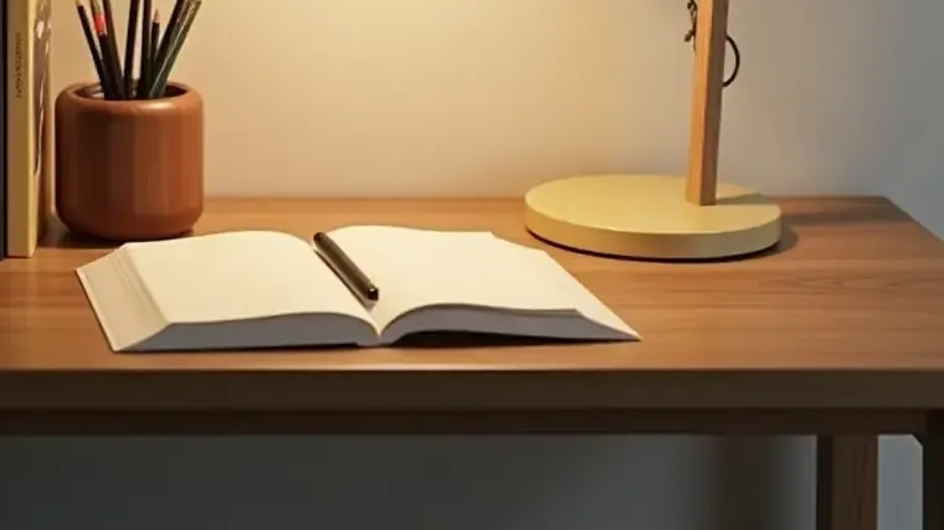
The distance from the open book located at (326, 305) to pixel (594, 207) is 0.3 metres.
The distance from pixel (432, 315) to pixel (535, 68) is 0.4 metres.
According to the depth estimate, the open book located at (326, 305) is 1.7 metres from the camera.
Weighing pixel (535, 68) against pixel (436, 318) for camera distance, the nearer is pixel (436, 318).
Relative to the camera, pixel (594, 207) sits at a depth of 1.9 metres.
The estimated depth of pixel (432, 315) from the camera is 1.7 metres.
